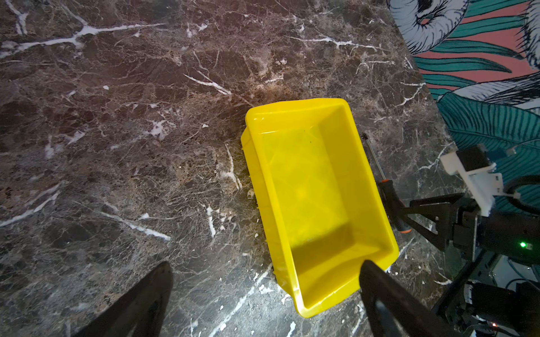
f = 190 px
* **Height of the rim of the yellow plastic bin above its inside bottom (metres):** 0.073
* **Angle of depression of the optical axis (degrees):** 65
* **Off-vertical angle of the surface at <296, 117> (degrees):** 1
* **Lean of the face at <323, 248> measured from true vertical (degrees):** 88
